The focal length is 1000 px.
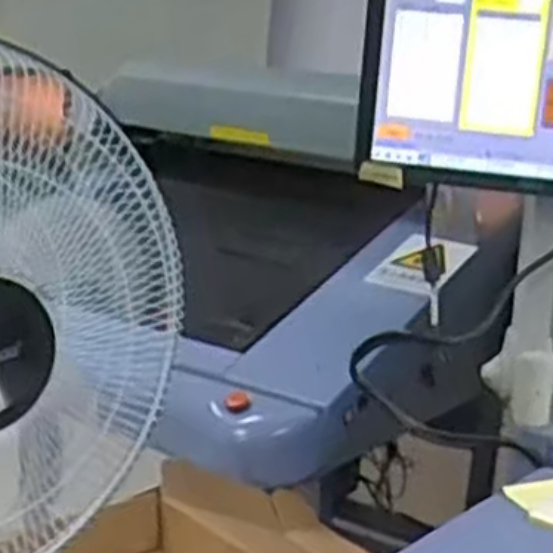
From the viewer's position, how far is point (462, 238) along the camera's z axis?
1.88 meters

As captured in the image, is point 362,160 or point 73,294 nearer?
point 73,294

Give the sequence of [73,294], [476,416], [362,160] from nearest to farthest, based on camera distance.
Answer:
[73,294]
[362,160]
[476,416]

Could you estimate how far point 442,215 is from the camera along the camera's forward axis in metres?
1.90

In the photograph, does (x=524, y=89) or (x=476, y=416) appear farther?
(x=476, y=416)

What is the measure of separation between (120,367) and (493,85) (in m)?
0.45

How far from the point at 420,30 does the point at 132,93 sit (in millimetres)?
1569

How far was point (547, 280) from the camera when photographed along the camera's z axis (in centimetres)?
106.5

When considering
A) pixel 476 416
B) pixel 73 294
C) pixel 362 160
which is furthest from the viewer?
pixel 476 416

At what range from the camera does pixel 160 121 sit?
2.47 m

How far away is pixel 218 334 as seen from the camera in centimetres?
193.2

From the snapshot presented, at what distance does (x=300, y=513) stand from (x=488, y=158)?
745 mm

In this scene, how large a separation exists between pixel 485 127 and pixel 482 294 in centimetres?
91.8

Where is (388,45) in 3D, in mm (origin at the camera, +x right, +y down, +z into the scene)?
(113, -231, 1016)

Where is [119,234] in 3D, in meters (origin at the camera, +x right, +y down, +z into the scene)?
(-0.142, -0.038, 0.945)

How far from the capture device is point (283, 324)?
5.637ft

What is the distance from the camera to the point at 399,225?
1939 millimetres

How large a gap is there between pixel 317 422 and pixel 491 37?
2.512ft

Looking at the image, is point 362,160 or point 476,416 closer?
point 362,160

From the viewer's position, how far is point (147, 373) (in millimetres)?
994

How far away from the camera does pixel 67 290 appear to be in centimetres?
95.1

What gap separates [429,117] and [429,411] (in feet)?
3.19

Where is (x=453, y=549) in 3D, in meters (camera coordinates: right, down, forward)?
(0.156, 0.241, 0.864)
